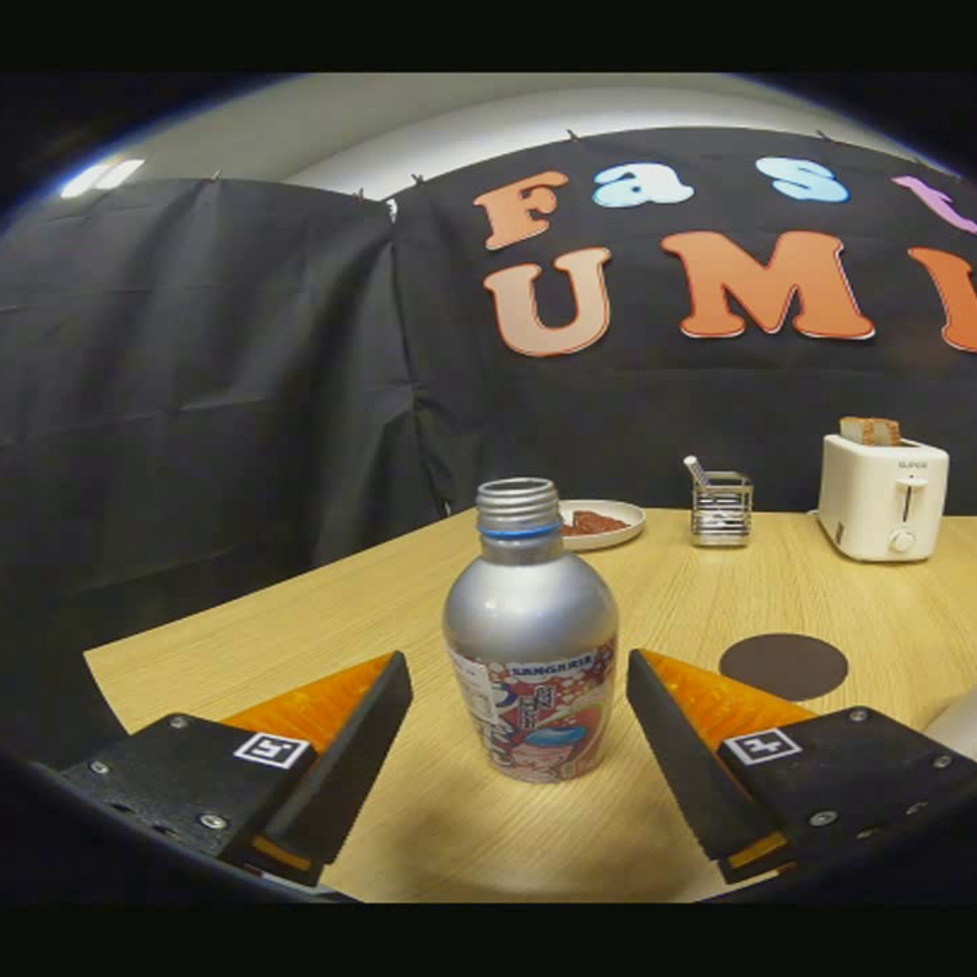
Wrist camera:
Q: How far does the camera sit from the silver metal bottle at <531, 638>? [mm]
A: roughly 155 mm
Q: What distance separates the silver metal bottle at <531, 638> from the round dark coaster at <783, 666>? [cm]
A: roughly 25.1 cm
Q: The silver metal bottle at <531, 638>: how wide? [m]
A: roughly 0.069 m
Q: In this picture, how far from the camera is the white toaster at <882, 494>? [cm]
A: roughly 38.4 cm
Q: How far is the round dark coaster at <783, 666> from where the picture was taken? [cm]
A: roughly 27.2 cm
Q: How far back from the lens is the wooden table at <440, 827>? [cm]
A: roughly 16.1 cm
